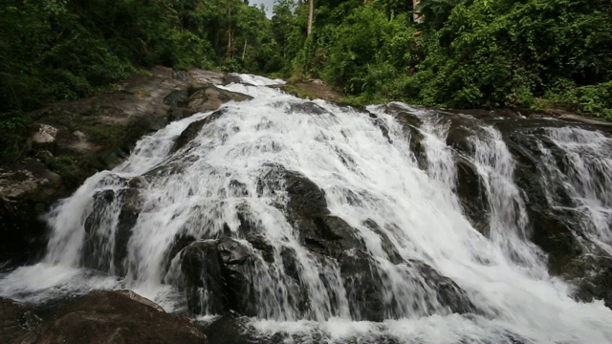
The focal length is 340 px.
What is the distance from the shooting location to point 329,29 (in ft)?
81.3

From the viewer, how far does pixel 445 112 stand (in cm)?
1029

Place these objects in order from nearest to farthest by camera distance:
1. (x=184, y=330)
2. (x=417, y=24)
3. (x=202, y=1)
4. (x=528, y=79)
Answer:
1. (x=184, y=330)
2. (x=528, y=79)
3. (x=417, y=24)
4. (x=202, y=1)

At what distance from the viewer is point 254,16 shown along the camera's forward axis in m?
49.7

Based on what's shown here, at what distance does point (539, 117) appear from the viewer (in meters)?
9.59

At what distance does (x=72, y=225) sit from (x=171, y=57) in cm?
1544

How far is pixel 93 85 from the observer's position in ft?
40.5

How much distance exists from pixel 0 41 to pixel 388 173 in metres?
9.90

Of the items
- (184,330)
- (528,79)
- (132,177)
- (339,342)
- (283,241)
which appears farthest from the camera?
(528,79)

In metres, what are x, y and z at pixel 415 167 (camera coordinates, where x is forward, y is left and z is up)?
(8.89, -2.88, 0.11)

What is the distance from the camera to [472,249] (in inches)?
276

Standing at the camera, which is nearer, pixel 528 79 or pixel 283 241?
pixel 283 241

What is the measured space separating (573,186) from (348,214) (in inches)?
210

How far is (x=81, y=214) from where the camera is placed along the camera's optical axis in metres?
7.08

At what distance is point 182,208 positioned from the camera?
6578mm

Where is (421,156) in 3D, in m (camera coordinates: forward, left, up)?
(8.98, -3.07, 0.42)

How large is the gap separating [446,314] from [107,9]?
1851cm

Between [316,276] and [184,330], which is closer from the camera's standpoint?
[184,330]

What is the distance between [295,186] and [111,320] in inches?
167

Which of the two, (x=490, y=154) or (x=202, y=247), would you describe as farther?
(x=490, y=154)

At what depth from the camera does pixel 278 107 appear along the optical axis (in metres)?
11.2

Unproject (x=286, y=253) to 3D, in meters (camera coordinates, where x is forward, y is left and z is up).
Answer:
(5.53, 0.32, -1.34)

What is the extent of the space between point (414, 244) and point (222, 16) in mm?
39941
